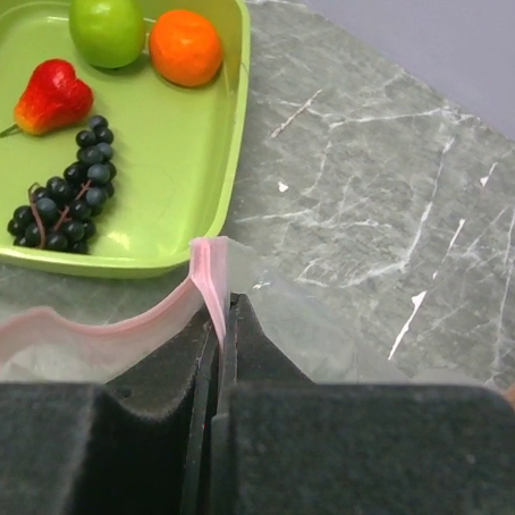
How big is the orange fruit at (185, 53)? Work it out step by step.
True span ≈ 7.8 cm
Endpoints: (185, 10), (185, 86)
Span in pixels = 86 - 10 = 76 px
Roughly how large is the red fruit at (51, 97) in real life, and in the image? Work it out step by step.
True span ≈ 7.3 cm
Endpoints: (17, 125), (77, 78)
Span in pixels = √((77 - 17)² + (125 - 78)²) = 76 px
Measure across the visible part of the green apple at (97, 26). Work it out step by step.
True span ≈ 7.4 cm
Endpoints: (69, 26), (144, 26)
Span in pixels = 144 - 69 = 75 px
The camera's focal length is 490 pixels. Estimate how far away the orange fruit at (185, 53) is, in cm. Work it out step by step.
Depth = focal length × true span / span in pixels = 490 × 7.8 / 76 = 50.3 cm
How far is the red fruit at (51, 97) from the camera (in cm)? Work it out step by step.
Depth = focal length × true span / span in pixels = 490 × 7.3 / 76 = 47.1 cm
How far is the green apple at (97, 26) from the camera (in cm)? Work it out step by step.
Depth = focal length × true span / span in pixels = 490 × 7.4 / 75 = 48.3 cm
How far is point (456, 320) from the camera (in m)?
0.49
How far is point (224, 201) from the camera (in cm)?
40.9
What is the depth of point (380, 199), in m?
0.54
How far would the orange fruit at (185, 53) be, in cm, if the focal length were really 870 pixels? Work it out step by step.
Depth = focal length × true span / span in pixels = 870 × 7.8 / 76 = 89.3 cm
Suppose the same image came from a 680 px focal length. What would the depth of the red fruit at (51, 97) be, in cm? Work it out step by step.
Depth = focal length × true span / span in pixels = 680 × 7.3 / 76 = 65.3 cm
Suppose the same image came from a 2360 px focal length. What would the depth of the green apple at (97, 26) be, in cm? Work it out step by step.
Depth = focal length × true span / span in pixels = 2360 × 7.4 / 75 = 232.9 cm
